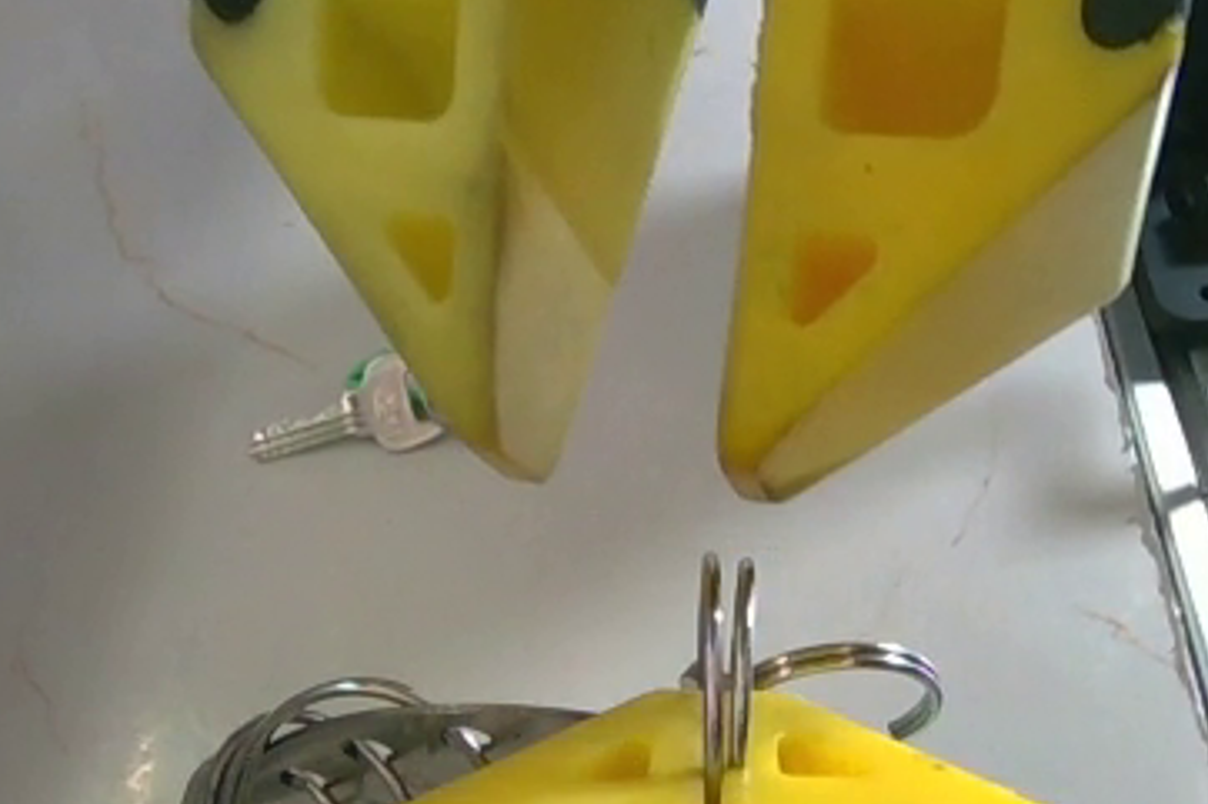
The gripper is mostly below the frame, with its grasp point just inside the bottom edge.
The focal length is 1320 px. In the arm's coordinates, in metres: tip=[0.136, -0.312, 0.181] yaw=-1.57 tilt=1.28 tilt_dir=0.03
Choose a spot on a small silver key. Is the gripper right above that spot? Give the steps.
Small silver key: pixel (348, 422)
Going straight down, the gripper lands: below the image
Error right in the image ≈ -0.111 m
Error up in the image ≈ 0.180 m
Image right, in the arm's axes = (cos(yaw), sin(yaw)) = (cos(-1.57), sin(-1.57)) = (0.001, -1.000)
Image up, in the arm's axes = (-sin(yaw), cos(yaw)) = (1.000, 0.001)
Move = error right · image right + error up · image up = -0.111 · (0.001, -1.000) + 0.180 · (1.000, 0.001) = (0.180, 0.111) m
New position = tip + move = (0.136, -0.312) + (0.180, 0.111) = (0.316, -0.201) m
Length of the move = √(0.180² + 0.111²) = 0.211 m
Lined up (within 0.02 m)? 0.211 ≥ 0.02, so no
